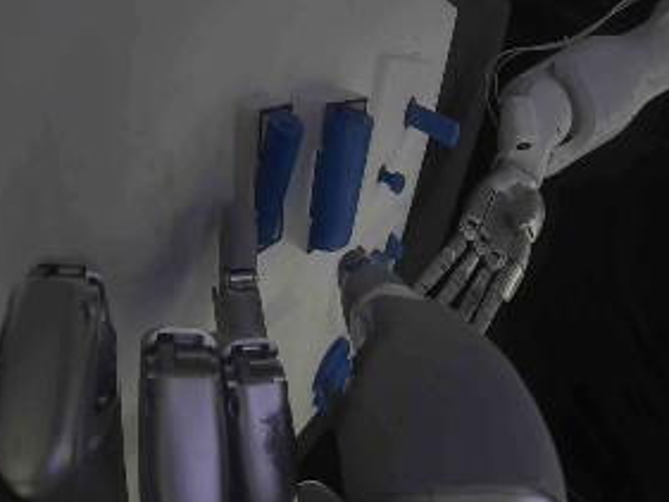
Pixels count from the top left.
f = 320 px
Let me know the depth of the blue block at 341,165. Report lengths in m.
0.151 m
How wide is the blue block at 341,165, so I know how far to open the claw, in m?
0.025 m
